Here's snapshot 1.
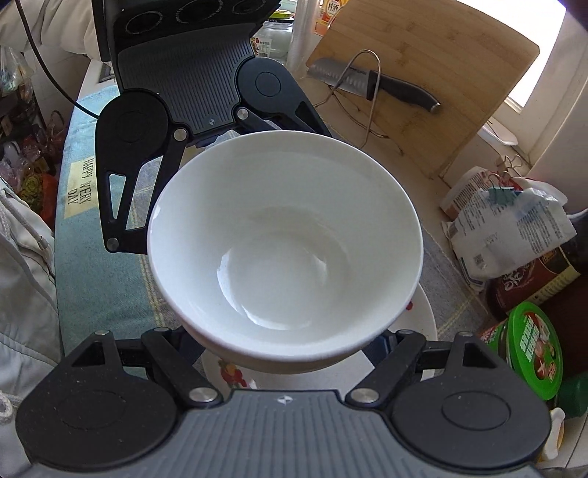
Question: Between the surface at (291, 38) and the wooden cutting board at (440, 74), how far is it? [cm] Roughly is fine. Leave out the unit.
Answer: 35

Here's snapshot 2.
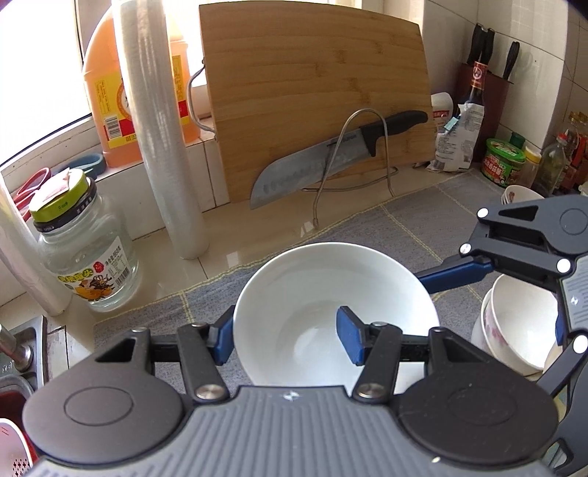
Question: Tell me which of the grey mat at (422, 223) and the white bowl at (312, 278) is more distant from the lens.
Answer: grey mat

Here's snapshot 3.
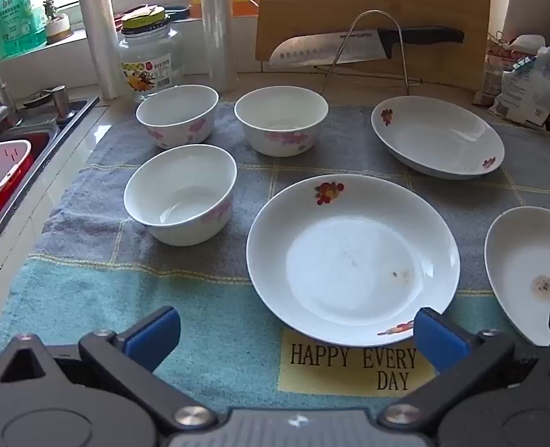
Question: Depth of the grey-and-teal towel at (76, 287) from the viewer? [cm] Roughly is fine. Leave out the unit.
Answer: 30

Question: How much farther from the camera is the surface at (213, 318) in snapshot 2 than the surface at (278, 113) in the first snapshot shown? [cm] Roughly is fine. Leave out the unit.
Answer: 10

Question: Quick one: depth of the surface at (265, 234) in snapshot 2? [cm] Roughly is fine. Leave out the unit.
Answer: 35

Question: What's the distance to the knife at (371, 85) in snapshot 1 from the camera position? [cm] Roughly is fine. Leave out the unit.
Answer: 32

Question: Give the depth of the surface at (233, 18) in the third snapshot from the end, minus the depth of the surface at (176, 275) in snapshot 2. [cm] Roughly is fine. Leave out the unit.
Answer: -20

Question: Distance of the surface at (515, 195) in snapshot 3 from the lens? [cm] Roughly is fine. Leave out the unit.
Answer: 36

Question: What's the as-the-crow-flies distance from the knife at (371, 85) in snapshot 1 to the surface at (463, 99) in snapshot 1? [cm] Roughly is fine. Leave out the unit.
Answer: 14

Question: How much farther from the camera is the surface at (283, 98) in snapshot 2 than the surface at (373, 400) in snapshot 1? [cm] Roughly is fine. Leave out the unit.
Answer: 23

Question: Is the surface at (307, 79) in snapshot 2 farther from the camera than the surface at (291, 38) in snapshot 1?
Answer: no

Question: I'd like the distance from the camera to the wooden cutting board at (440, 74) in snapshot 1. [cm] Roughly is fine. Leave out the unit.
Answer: 25

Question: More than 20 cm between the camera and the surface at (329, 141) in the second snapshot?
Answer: yes

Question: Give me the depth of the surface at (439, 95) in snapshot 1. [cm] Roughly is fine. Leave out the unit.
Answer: 26

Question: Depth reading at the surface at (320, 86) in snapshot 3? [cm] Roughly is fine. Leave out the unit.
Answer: 55

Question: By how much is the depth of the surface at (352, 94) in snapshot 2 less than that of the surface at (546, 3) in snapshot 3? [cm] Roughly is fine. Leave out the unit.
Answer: 9

